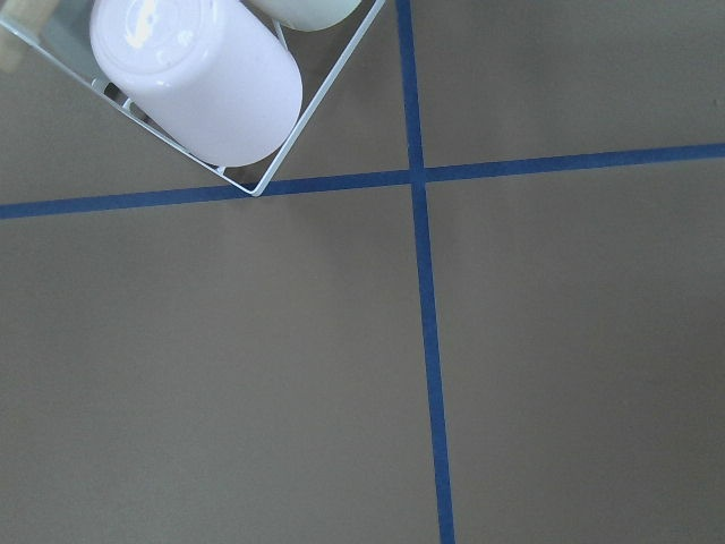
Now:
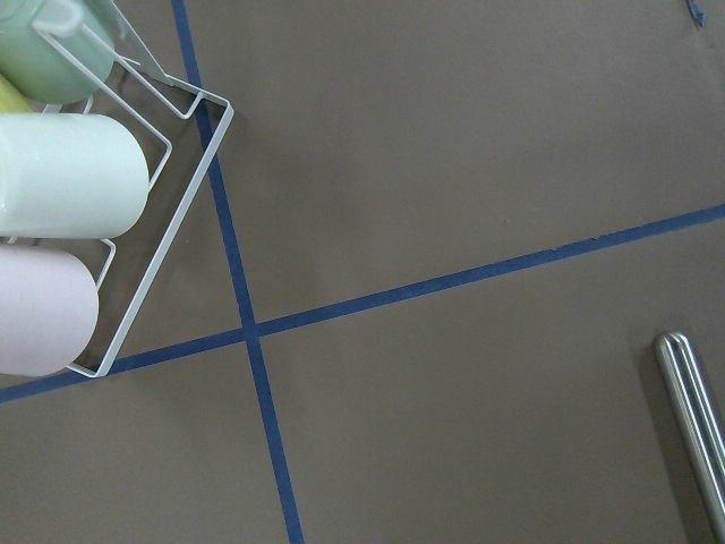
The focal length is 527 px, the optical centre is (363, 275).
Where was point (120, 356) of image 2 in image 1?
[276, 178]
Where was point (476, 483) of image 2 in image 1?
[628, 369]
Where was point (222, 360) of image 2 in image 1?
[383, 201]
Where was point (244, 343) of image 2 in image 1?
[408, 186]
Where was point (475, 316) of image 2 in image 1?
[662, 199]
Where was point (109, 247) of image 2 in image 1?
hidden
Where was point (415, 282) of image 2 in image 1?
[604, 152]
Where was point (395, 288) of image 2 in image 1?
[582, 154]
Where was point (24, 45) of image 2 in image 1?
out of view
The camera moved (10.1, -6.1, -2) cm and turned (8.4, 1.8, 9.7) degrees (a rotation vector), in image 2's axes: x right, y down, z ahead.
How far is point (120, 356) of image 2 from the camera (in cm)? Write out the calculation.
In image 1: (276, 178)
Lens distortion: small
Without the rotation = (276, 178) rotated by (-8.4, -1.8, -9.7) degrees = (252, 273)
Parallax in x = 252 − 120 = 132 px
Pixels from centre = 252 − 363 = -111 px
Depth = (focal length × move right − pixels from centre × move ahead) ÷ parallax = (527 × 10.1 − (-111) × (-2)) ÷ 132 = (5322.7 − 222) ÷ 132 = 5100.7 ÷ 132 = 38.6 cm
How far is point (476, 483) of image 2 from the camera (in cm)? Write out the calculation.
In image 1: (628, 369)
Lens distortion: small
Without the rotation = (628, 369) rotated by (-8.4, -1.8, -9.7) degrees = (634, 403)
Parallax in x = 634 − 476 = 158 px
Pixels from centre = 634 − 363 = 271 px
Depth = (focal length × move right − pixels from centre × move ahead) ÷ parallax = (527 × 10.1 − 271 × (-2)) ÷ 158 = (5322.7 − (-542)) ÷ 158 = 5864.7 ÷ 158 = 37.1 cm
